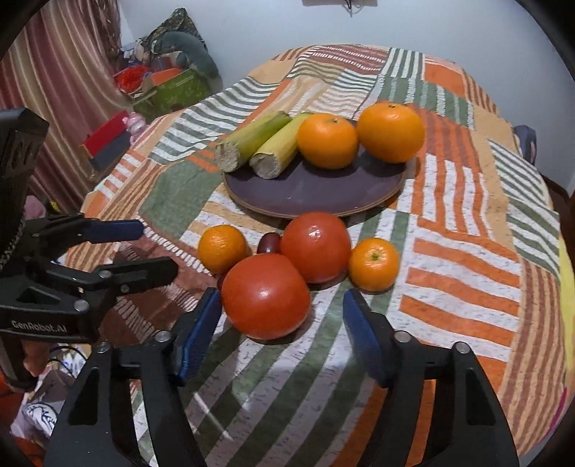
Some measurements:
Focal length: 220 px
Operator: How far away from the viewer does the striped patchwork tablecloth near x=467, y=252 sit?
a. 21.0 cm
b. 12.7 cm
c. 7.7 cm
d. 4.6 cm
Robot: b
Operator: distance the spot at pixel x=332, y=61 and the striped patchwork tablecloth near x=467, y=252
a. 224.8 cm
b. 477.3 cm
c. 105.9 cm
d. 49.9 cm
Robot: d
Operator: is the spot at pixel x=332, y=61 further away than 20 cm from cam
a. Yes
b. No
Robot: a
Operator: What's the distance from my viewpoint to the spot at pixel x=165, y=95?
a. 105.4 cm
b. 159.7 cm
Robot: a
